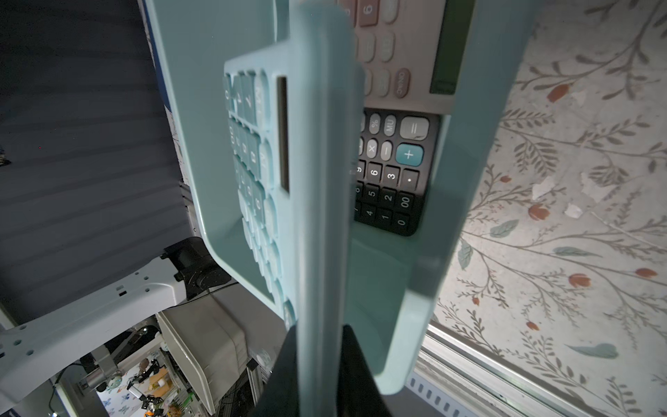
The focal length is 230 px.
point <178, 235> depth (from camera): 672 mm
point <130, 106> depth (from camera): 511 mm
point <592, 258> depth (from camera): 172 mm
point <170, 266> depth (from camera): 370 mm
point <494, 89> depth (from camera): 66 mm
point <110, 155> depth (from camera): 509 mm
